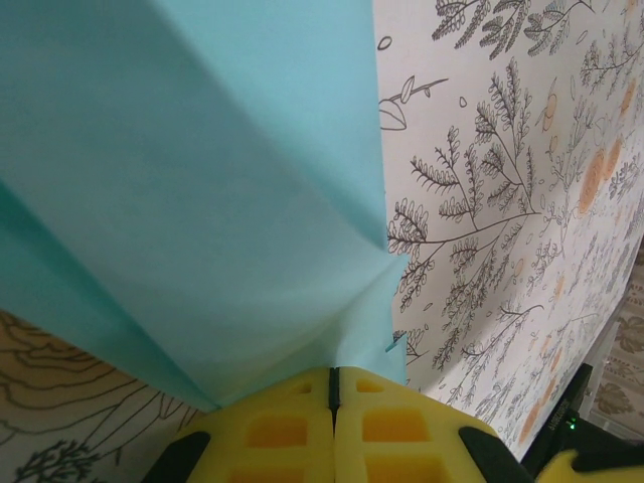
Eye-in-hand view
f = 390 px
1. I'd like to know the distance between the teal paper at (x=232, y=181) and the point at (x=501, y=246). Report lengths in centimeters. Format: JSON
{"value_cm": 12.5}
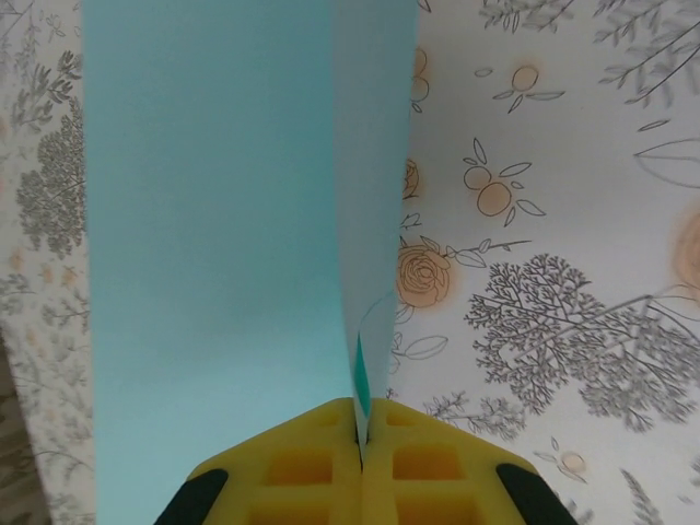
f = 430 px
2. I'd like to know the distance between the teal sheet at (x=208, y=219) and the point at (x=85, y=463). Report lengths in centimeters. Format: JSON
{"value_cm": 27.6}
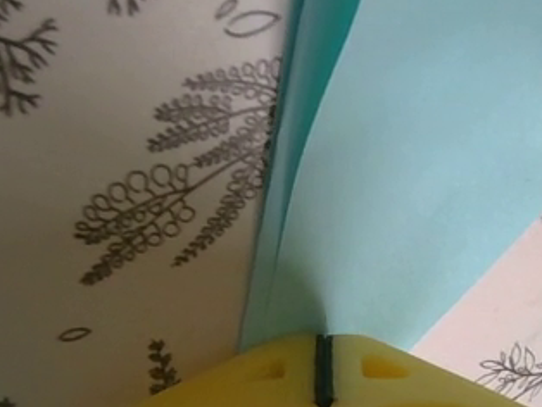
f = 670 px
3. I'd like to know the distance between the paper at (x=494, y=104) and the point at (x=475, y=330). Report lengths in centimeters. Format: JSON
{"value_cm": 4.2}
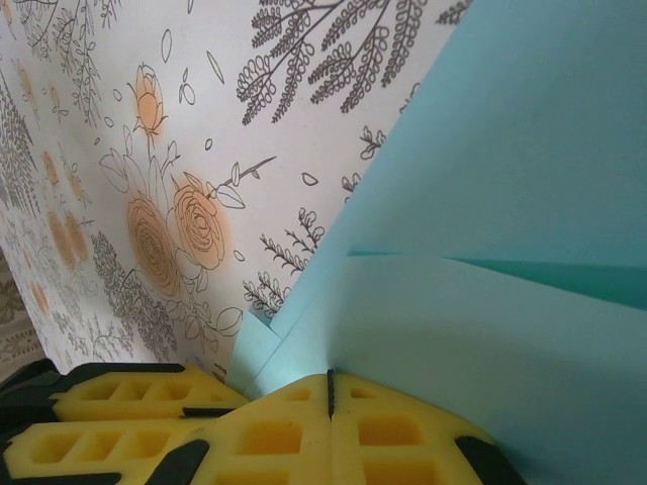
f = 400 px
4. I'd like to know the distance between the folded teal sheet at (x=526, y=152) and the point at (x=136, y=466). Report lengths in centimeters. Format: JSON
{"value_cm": 10.7}
